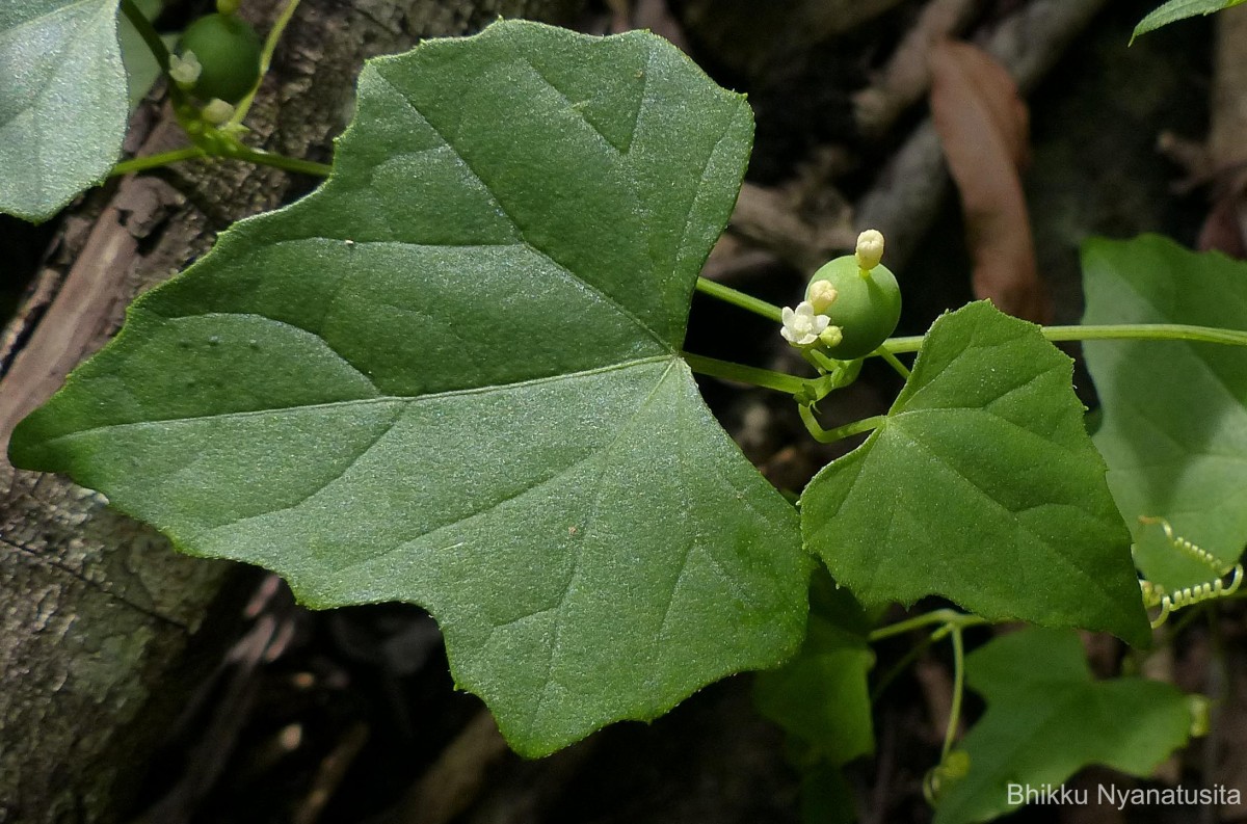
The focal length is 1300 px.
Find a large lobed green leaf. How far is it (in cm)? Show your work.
Pixel: (473, 384)
Edge pixels: (267, 216), (791, 646)
Span in pixels = √((791 - 267)² + (646 - 216)²) = 678 px
Real span ≈ 6.2 cm
Depth = focal length × real span / span in pixels = 1300 × 6.2 / 678 = 11.9 cm
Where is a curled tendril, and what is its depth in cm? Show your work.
Pixel: (1191, 591)
Edge pixels: (1142, 592), (1241, 563)
Span in pixels = √((1241 - 1142)² + (592 - 563)²) = 103 px
Real span ≈ 1.1 cm
Depth = focal length × real span / span in pixels = 1300 × 1.1 / 103 = 13.9 cm
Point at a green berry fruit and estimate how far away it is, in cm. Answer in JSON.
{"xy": [859, 306], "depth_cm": 11.6}
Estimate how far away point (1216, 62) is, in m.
0.222
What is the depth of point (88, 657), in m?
0.137
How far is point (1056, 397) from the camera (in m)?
0.118
